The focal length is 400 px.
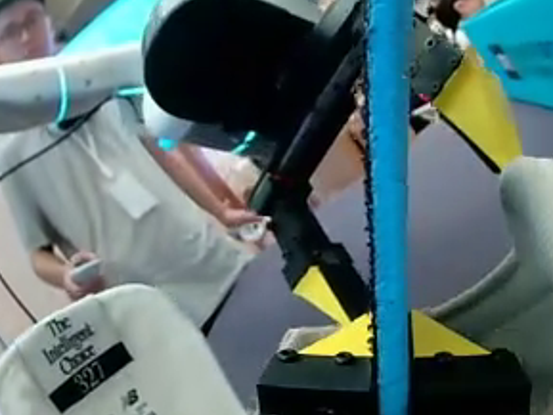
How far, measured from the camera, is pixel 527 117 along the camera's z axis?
0.42 metres

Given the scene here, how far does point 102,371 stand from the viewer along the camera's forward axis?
119 millimetres

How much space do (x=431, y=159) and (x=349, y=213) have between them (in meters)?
0.17

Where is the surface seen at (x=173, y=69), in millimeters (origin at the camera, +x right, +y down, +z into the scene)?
(-49, -59, 172)

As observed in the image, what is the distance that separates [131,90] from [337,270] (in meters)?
0.61

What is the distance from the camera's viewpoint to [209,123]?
0.20m

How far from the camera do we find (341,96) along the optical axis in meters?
0.19

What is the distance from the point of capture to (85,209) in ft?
2.68

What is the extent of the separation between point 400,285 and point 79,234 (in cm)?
88.1

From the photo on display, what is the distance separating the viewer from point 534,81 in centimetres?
37.3

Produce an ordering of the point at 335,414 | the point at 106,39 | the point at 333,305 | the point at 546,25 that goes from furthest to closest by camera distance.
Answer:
the point at 106,39 > the point at 546,25 > the point at 333,305 > the point at 335,414

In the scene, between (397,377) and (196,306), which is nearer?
(397,377)

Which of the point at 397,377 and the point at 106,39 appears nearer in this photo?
the point at 397,377

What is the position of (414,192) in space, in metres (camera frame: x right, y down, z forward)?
(0.184, -0.020, 0.518)

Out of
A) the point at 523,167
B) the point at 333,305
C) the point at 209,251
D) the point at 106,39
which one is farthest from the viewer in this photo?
the point at 106,39

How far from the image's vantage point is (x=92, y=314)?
0.404 feet

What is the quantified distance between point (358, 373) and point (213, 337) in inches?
25.18

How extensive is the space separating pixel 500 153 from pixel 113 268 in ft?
2.76

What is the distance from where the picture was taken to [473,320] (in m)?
0.12

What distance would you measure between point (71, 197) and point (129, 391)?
80.0 centimetres

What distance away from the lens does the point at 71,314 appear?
0.12 m

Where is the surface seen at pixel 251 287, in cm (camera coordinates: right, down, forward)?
(-5.1, 15.1, 75.7)
